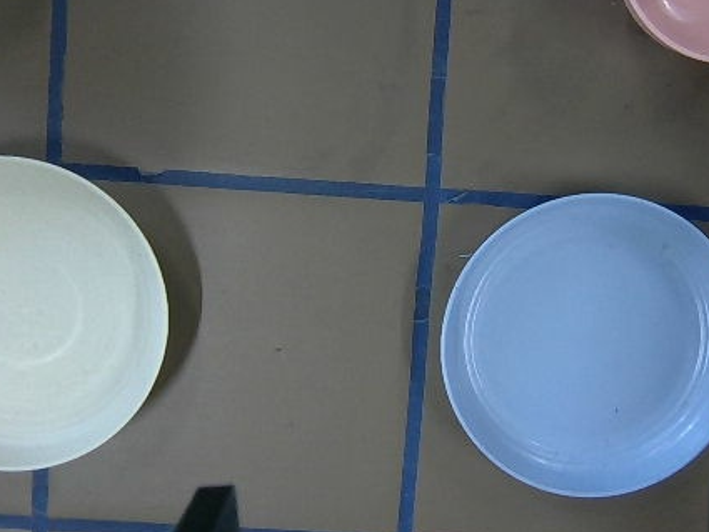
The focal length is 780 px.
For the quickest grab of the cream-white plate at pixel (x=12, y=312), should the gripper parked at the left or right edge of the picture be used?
left

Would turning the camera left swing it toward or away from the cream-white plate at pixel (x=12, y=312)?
toward

